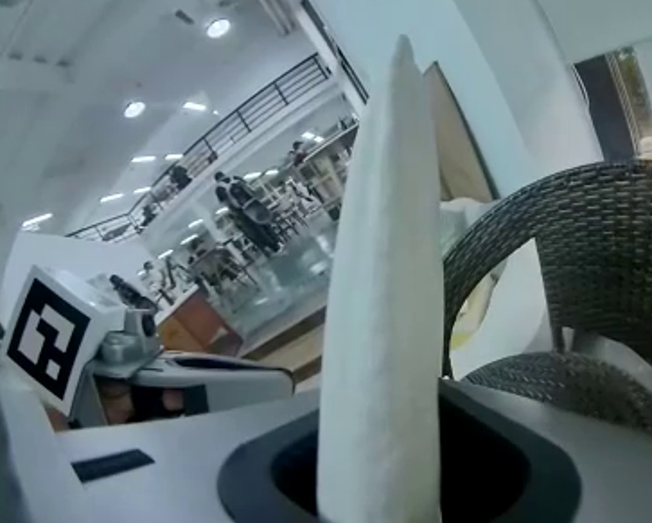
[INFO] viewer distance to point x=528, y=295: 22.0 inches
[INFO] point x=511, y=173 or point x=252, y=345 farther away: point x=252, y=345
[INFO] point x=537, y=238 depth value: 13.0 inches
